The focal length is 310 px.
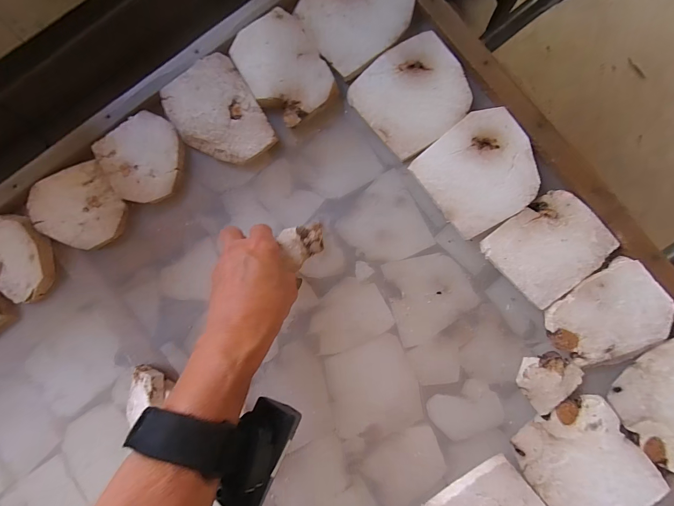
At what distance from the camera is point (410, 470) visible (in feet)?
1.186

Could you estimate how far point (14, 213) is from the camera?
33.4 centimetres

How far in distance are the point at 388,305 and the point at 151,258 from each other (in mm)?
293

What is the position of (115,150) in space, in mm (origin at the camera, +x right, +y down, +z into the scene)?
(-239, -110, 332)

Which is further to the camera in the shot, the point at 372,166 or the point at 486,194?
the point at 372,166

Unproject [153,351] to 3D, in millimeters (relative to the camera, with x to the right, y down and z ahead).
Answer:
(-204, 110, 343)

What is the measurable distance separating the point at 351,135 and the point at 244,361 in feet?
0.942

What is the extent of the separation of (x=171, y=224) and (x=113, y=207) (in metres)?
0.059

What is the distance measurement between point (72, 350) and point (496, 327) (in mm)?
516

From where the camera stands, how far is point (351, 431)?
1.221ft

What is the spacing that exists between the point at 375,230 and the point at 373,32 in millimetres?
218

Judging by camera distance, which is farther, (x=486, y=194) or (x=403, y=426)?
(x=403, y=426)

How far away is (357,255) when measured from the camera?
387 mm

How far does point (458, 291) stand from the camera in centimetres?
37.5

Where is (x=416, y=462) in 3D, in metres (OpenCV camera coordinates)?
(0.093, 0.244, 0.361)

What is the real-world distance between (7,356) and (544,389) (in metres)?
0.597

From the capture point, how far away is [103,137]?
1.086 ft

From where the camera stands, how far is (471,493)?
1.002 ft

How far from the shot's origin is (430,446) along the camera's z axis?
0.361 meters

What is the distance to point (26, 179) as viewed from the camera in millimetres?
327

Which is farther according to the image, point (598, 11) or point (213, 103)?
point (598, 11)
